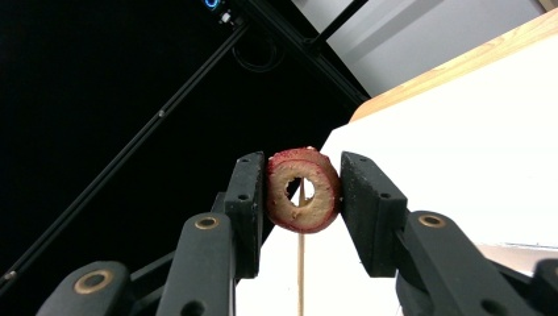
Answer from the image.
Input: Find which of the surface at (166,267) and the surface at (175,141) lies farther from the camera. Use a full sentence.
Output: Of the surface at (166,267) and the surface at (175,141), the more remote from the camera is the surface at (175,141).
Input: the depth at the surface at (355,273)? (Unit: cm) Use a full sentence.
Output: In camera coordinates, the surface at (355,273) has a depth of 28.3 cm.
Input: Figure out whether the surface at (329,65) or the surface at (74,23) is nearer the camera. Use a full sentence.
Output: Checking the surface at (74,23) against the surface at (329,65), the one with less depth is the surface at (74,23).
Input: Kindly provide the distance between the surface at (459,216) and the surface at (355,273). (Unit: cm) Use a full sentence.
Output: The surface at (459,216) and the surface at (355,273) sit about 11.0 cm from each other.
